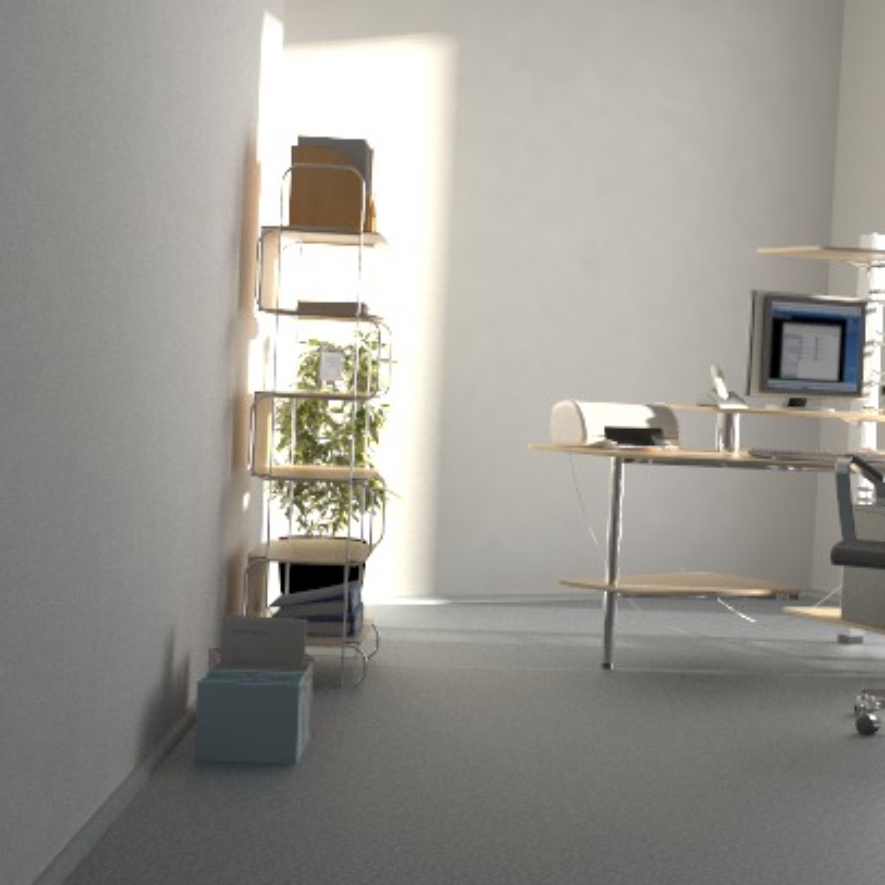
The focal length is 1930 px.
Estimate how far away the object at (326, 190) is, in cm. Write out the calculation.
Endpoints: (331, 139), (332, 231)
True span ≈ 28.4 cm
Apparent span = √((332 - 331)² + (231 - 139)²) = 92 px
Depth = focal length × true span / apparent span = 1930 × 28.4 / 92 = 595.8 cm
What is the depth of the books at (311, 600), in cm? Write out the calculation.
Endpoints: (271, 609), (360, 597)
True span ≈ 28.5 cm
Apparent span = √((360 - 271)² + (609 - 597)²) = 90 px
Depth = focal length × true span / apparent span = 1930 × 28.5 / 90 = 611.2 cm
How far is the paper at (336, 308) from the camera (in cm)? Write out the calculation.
Endpoints: (295, 309), (369, 309)
True span ≈ 23.8 cm
Apparent span = 369 - 295 = 74 px
Depth = focal length × true span / apparent span = 1930 × 23.8 / 74 = 620.7 cm
